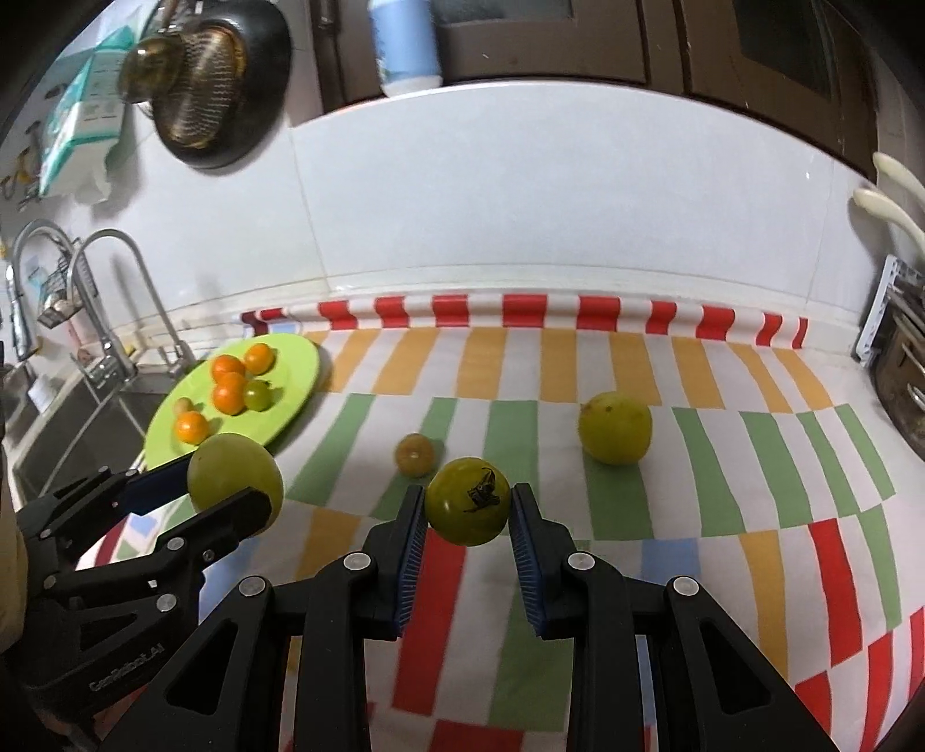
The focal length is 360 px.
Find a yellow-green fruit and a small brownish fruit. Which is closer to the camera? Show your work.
Yellow-green fruit: at (614, 427), depth: about 19.7 cm
Small brownish fruit: at (414, 454), depth: about 22.2 cm
Comparison: 19.7 < 22.2
Closer to the camera: yellow-green fruit
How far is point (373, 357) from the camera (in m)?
0.347
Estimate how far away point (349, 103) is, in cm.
28.8
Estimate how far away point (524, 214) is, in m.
0.302
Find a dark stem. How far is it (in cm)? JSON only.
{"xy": [487, 489], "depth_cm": 10.7}
